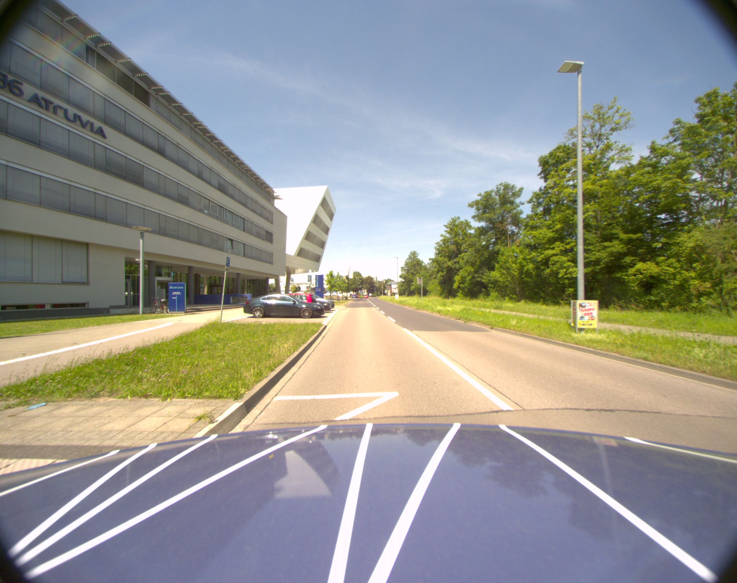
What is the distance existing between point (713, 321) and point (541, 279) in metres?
16.8

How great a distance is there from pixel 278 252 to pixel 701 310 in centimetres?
4510

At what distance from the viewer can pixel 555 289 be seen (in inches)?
962

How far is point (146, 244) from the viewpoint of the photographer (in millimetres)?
19814

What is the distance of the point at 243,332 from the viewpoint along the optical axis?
30.4 ft

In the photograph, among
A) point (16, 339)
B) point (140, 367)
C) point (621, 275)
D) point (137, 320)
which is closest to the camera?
point (140, 367)

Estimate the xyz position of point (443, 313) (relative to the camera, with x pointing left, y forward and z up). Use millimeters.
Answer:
(-5075, 17849, -1305)

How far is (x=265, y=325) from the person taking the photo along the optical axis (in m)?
11.7

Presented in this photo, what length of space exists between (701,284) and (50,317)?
36414mm

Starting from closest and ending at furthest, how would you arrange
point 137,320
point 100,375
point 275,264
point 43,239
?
point 100,375 → point 137,320 → point 43,239 → point 275,264

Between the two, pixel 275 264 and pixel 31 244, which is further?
pixel 275 264

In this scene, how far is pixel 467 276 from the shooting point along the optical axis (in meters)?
44.1

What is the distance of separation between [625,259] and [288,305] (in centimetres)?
2163

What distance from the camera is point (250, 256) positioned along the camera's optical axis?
115 feet

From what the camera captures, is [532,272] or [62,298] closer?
[62,298]

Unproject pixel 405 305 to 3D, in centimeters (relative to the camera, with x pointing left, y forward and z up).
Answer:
(-444, 3204, -138)

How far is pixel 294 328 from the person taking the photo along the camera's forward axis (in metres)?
10.6

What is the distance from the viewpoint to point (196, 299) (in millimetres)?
26076

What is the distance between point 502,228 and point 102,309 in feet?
143

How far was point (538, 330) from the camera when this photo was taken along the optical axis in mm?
9257

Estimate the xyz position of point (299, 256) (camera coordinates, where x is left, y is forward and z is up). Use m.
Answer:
(15.79, 57.73, 8.51)

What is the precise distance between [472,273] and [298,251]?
35.7 metres

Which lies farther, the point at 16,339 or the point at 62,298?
the point at 62,298
